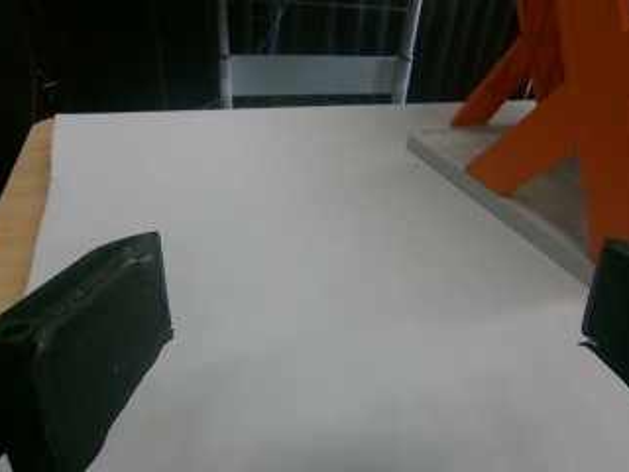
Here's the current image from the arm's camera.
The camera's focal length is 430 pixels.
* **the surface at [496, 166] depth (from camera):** 25.6 centimetres
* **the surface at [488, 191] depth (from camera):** 26.6 centimetres
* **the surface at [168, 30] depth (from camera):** 170.6 centimetres
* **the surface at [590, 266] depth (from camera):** 20.5 centimetres
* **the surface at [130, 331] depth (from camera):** 7.9 centimetres
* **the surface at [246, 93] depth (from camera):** 175.5 centimetres
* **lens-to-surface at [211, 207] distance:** 25.2 centimetres
